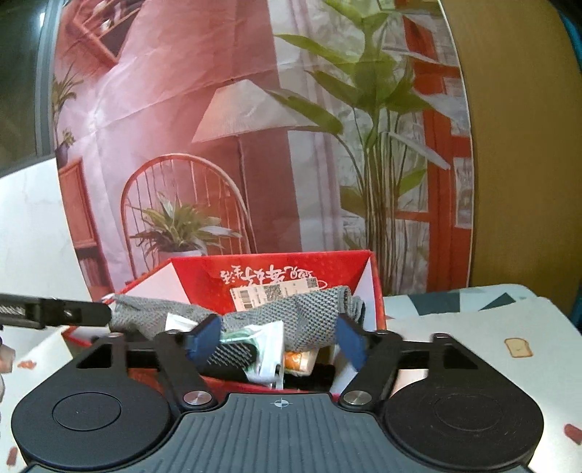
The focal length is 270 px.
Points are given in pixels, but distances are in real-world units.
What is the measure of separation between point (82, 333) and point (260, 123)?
497 millimetres

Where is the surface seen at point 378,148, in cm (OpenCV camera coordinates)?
(19.7, -20.9, 48.2)

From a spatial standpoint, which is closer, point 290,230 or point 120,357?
point 120,357

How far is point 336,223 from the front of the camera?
0.566 metres

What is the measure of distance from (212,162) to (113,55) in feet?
1.678

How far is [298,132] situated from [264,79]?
0.139 meters

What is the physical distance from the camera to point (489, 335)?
28.9 centimetres

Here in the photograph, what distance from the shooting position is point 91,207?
2.359ft

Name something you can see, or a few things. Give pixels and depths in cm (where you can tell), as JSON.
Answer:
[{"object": "grey mesh cloth", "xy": [312, 312]}, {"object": "orange packet", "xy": [298, 360], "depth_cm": 23.8}]

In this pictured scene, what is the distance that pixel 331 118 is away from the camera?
1.600ft

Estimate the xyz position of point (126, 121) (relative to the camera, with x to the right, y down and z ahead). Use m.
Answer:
(-0.413, -0.360, 0.590)

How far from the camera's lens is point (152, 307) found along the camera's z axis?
283 millimetres

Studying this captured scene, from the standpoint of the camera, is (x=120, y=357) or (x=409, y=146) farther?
(x=409, y=146)

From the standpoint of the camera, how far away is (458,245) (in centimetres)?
49.6

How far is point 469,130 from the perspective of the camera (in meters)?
0.410

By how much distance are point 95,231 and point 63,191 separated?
0.226 meters

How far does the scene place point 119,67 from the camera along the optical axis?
1.756ft

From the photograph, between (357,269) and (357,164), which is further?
(357,164)
